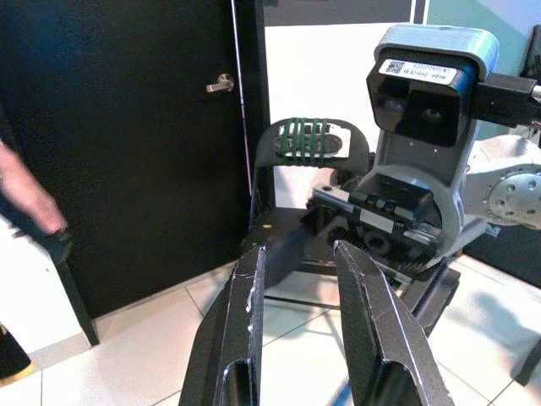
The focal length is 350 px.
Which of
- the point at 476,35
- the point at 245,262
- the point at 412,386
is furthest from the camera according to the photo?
the point at 476,35

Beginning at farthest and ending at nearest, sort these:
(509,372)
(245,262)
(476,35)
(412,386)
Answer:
(509,372), (476,35), (245,262), (412,386)

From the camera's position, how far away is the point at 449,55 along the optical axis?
154mm

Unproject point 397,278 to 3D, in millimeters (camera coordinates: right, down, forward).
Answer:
(71, 43, 190)

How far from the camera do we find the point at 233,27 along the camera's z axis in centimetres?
104.7

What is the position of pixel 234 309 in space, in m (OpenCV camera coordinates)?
(-0.008, 0.025, 0.078)

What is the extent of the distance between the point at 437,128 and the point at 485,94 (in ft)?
0.080

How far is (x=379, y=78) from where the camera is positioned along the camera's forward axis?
0.558ft

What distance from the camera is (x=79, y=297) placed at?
996mm

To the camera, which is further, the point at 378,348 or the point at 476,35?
the point at 476,35

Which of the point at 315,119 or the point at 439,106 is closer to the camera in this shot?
the point at 439,106

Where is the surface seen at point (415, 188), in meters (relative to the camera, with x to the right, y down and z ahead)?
(0.082, -0.008, 0.192)

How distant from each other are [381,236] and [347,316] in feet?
0.359

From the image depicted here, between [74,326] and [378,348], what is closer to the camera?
[378,348]

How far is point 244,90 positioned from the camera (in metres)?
1.115

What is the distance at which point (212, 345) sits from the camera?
0.072 meters

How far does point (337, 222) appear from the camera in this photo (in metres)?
0.216

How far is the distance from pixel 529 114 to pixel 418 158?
2.12 inches

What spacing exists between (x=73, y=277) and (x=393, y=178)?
42.87 inches

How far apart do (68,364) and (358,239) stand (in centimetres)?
114.9

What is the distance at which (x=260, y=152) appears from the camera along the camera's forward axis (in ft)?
3.785

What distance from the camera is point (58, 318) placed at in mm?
1005

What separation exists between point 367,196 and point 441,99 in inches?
2.47
